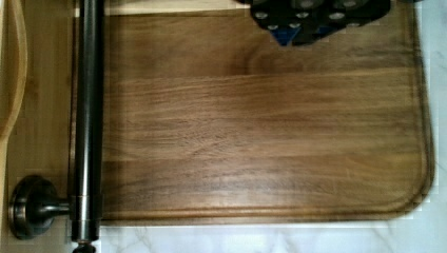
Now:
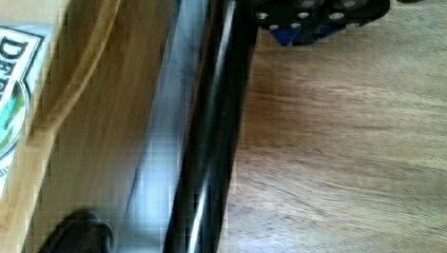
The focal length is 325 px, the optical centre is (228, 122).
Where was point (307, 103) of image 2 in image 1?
[119, 95]
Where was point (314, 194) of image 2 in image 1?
[128, 147]
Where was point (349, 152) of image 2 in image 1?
[146, 119]
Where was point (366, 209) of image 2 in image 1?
[158, 149]
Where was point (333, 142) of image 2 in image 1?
[136, 115]
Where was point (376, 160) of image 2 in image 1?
[161, 121]
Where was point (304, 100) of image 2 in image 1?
[117, 93]
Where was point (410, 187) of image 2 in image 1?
[181, 132]
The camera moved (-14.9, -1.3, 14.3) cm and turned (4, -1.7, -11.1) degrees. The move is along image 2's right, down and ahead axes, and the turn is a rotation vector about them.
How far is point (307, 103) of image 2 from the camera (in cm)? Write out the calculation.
In image 1: (119, 95)
Lens distortion: small
Without the rotation = (119, 95) rotated by (-4, 1.7, 11.1) degrees = (135, 99)
Parallax in x = 135 - 307 = -172 px
Pixels from centre = 135 - 228 = -93 px
Depth = (focal length * move right - pixels from centre * move ahead) / parallax = (325 * (-14.9) - (-93) * 14.3) / (-172) = (-4842.5 - (-1329.9)) / (-172) = -3512.6 / (-172) = 20.4 cm
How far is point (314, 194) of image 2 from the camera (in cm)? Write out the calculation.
In image 1: (128, 147)
Lens distortion: small
Without the rotation = (128, 147) rotated by (-4, 1.7, 11.1) degrees = (133, 151)
Parallax in x = 133 - 314 = -181 px
Pixels from centre = 133 - 228 = -95 px
Depth = (focal length * move right - pixels from centre * move ahead) / parallax = (325 * (-14.9) - (-95) * 14.3) / (-181) = (-4842.5 - (-1358.5)) / (-181) = -3484 / (-181) = 19.2 cm
